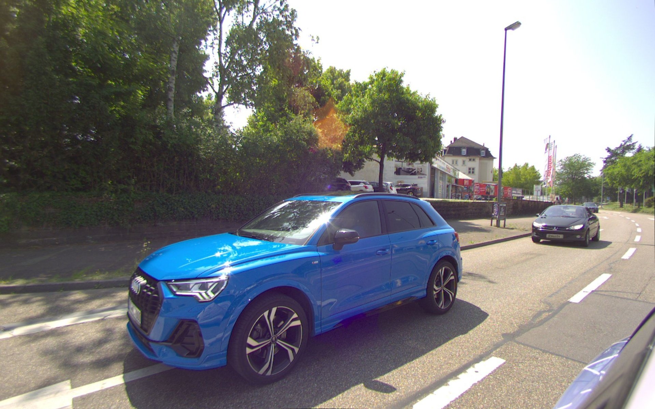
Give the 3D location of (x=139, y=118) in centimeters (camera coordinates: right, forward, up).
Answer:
(-505, 929, 217)

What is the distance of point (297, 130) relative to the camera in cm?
1339

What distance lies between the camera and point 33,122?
7.90 meters

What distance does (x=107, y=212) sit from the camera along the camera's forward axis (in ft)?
31.1

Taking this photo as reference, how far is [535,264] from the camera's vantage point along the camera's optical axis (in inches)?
311

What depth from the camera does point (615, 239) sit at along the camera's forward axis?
1327cm

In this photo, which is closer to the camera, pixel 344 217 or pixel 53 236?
pixel 344 217

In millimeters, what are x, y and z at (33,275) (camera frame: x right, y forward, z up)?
(-5126, 5995, -1270)

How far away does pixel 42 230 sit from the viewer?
8666mm

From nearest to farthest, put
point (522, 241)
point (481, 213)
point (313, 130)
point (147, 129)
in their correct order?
point (147, 129), point (522, 241), point (313, 130), point (481, 213)

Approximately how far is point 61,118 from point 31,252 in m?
3.16

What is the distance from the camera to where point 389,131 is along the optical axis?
780 inches

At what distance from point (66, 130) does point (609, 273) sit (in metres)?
12.9

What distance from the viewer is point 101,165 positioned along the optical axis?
31.6ft

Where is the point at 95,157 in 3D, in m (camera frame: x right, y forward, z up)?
(-6.41, 9.54, 1.16)

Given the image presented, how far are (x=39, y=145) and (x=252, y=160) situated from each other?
245 inches

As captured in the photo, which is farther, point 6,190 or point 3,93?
point 6,190

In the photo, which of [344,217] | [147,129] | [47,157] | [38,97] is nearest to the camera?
[344,217]

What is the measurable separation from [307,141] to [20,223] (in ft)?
29.9

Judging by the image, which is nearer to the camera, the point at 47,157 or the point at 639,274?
the point at 639,274

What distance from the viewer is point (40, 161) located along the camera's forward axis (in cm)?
847

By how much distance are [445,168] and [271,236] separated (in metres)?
47.3

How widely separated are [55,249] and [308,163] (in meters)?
8.76
